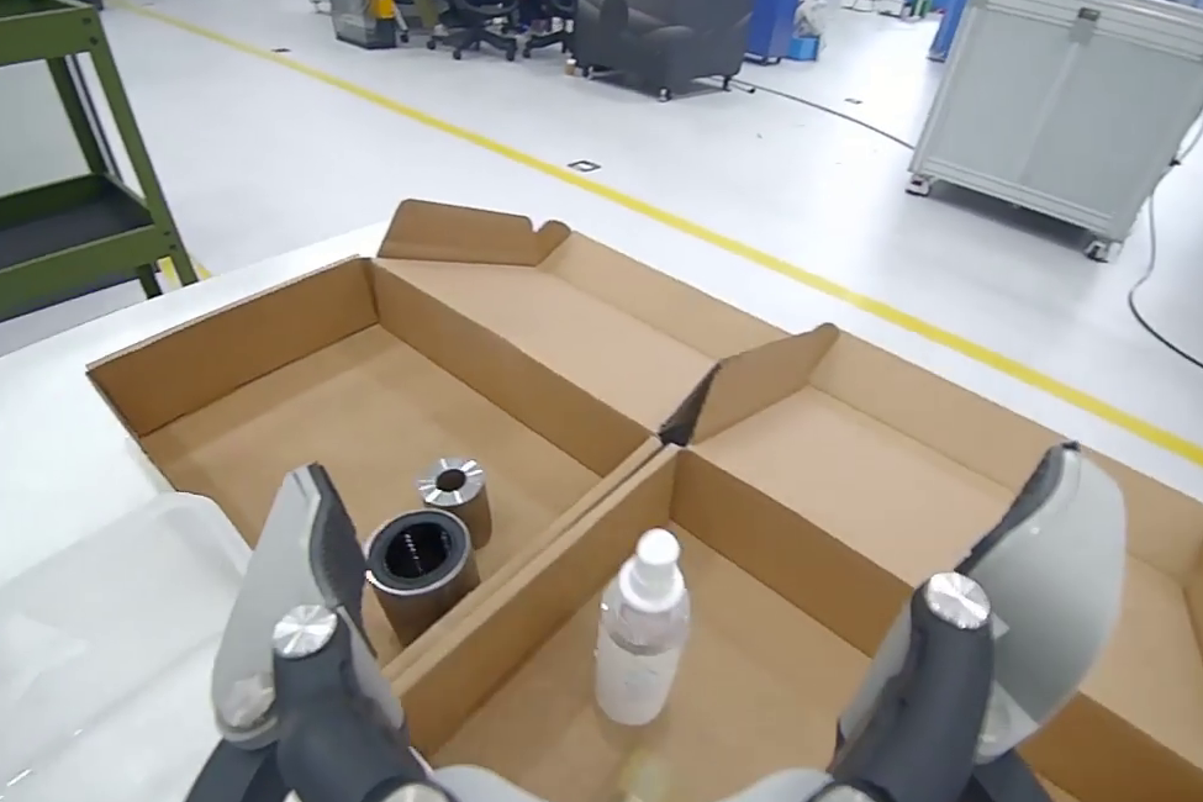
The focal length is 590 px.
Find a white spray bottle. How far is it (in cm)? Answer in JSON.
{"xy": [643, 639], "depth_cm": 24.4}
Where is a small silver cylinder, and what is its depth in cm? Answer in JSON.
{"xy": [452, 492], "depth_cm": 33.5}
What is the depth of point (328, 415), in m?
0.441
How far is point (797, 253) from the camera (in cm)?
205.6
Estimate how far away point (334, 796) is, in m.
0.064
